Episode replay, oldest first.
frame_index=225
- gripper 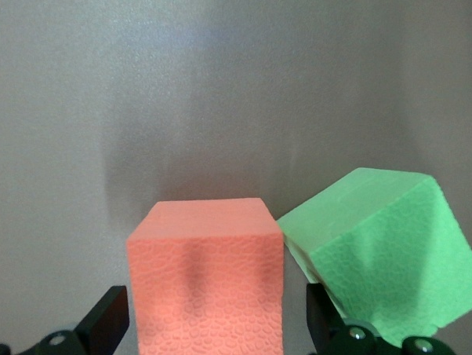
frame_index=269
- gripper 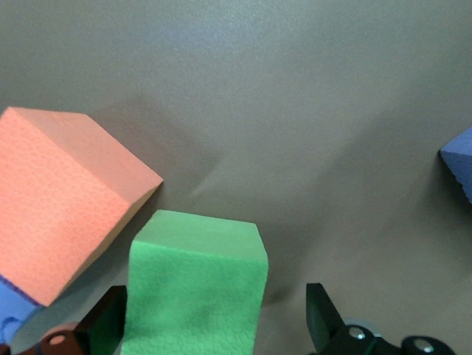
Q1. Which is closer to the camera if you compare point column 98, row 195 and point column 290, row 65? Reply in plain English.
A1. Of point column 98, row 195 and point column 290, row 65, nearest the camera position is point column 98, row 195.

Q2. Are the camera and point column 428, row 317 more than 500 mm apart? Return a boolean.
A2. false

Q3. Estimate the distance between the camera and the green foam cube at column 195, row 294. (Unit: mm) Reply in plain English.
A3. Along the camera's viewing axis, the green foam cube at column 195, row 294 is 128 mm out.

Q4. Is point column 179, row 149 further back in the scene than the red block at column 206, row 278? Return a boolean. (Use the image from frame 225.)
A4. true

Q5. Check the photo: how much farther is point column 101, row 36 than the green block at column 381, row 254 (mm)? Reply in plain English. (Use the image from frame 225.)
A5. Measured from the camera, point column 101, row 36 sits behind the green block at column 381, row 254 by 35 mm.

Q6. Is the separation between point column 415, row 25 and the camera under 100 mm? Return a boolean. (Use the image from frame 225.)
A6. false

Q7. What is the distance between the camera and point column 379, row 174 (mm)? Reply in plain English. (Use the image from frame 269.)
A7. The distance between the lens and point column 379, row 174 is 183 mm.

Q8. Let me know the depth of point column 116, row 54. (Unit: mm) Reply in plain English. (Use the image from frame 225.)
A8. From where the picture was taken, point column 116, row 54 is about 157 mm away.

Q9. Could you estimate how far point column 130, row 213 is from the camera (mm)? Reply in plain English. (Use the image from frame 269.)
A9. Seen from the camera, point column 130, row 213 lies at a depth of 145 mm.

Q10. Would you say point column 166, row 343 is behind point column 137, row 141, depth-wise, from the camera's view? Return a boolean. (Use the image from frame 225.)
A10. false

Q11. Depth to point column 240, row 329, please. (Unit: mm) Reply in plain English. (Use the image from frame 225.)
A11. Point column 240, row 329 sits 118 mm from the camera.

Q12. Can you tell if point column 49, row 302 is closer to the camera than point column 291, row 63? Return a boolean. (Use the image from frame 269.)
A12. true

